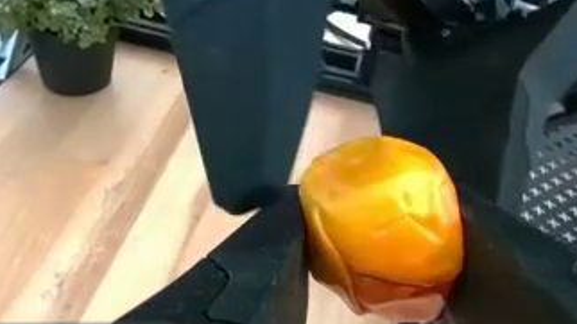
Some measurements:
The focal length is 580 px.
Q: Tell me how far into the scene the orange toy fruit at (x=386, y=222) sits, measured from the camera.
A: roughly 86 mm
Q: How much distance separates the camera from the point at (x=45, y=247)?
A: roughly 437 mm
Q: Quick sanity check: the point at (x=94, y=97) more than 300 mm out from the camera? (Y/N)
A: Y
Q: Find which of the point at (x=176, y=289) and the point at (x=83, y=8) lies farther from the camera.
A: the point at (x=83, y=8)
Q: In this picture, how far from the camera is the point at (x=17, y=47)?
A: roughly 574 mm
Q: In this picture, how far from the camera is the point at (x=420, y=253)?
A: roughly 87 mm
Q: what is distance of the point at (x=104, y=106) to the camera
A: roughly 560 mm
